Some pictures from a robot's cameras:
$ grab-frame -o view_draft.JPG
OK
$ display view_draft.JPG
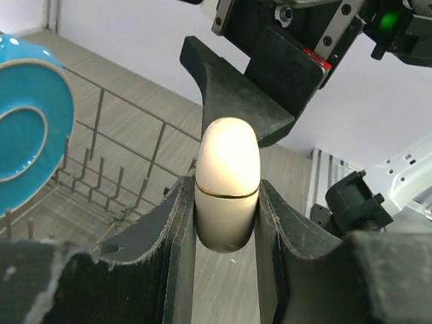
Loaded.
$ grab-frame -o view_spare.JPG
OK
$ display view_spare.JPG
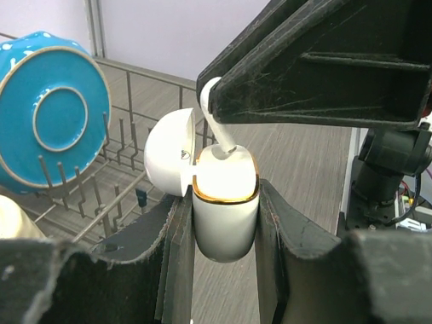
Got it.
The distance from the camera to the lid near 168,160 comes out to 0.102 m.
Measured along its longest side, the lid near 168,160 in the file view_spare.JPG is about 0.028 m.
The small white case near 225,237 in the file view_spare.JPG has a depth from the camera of 0.110 m.
